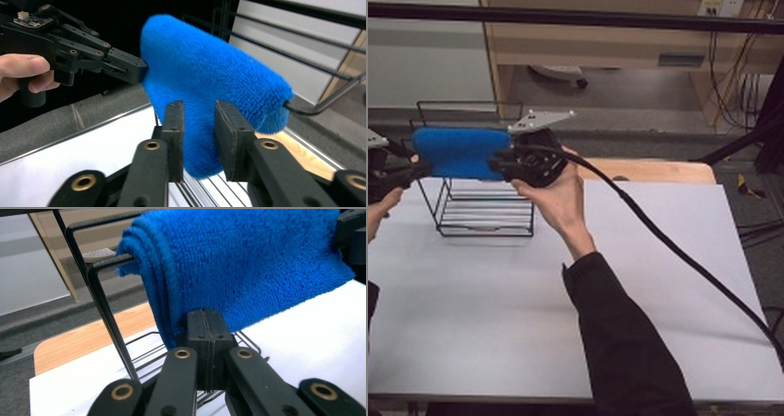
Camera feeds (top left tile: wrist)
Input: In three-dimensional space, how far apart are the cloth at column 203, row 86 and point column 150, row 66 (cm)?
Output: 8.0 centimeters
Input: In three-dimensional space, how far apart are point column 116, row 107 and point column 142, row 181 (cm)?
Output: 144.1 centimeters
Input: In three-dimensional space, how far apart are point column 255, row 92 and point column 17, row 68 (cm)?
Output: 18.6 centimeters
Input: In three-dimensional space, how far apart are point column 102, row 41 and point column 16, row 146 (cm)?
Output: 140.4 centimeters
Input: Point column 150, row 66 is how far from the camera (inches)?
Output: 7.5 inches
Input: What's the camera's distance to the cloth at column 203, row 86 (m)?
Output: 0.131 meters
